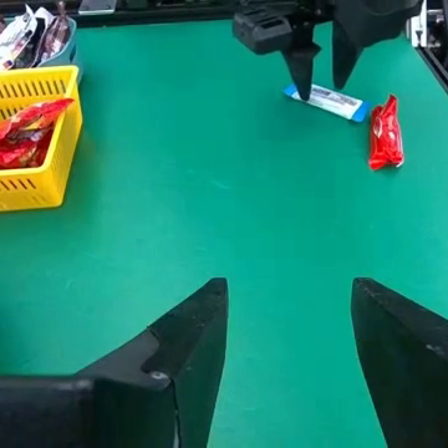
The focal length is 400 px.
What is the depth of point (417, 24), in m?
0.520
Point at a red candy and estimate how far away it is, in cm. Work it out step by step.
Location: (386, 128)
Edge pixels: (369, 134), (400, 130)
Apparent span = √((400 − 369)² + (134 − 130)²) = 31 px
True span ≈ 2.9 cm
Distance = focal length × true span ÷ apparent span = 400 × 2.9 ÷ 31 = 37.4 cm
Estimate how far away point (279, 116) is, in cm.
43.1
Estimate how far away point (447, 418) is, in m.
0.061
